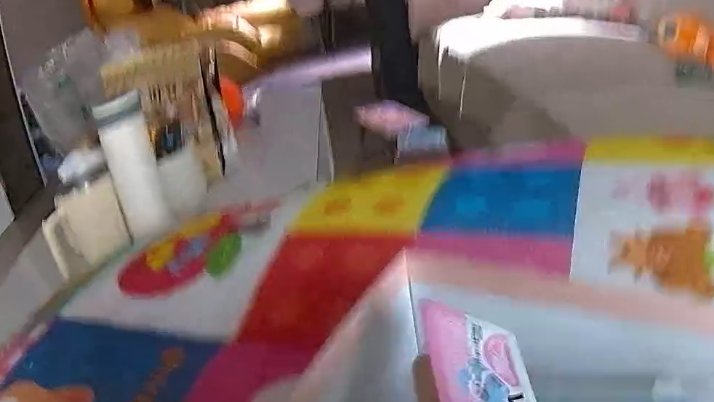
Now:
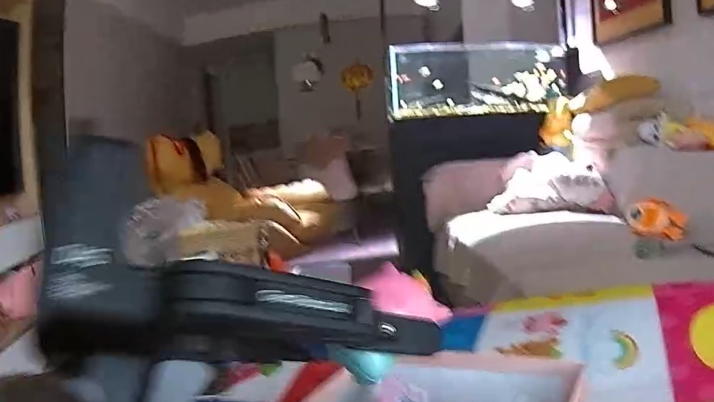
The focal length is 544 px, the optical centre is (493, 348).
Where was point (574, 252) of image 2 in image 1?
[601, 70]
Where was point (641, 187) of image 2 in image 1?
[669, 3]
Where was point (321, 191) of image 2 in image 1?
[284, 5]
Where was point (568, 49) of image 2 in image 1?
out of view
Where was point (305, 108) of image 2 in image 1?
out of view
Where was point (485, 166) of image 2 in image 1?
out of view
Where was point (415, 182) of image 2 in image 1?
out of view
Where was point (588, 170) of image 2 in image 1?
out of view
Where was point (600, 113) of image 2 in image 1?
out of view
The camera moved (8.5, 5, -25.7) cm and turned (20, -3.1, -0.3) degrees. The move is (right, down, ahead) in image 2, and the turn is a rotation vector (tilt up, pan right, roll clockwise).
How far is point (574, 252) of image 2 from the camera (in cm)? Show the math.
Same point in image 1: (601, 70)
Lens distortion: too large to triangulate
Depth ≈ 147.4 cm
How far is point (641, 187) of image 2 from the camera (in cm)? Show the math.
Same point in image 1: (669, 3)
Lens distortion: too large to triangulate
Depth ≈ 179.3 cm
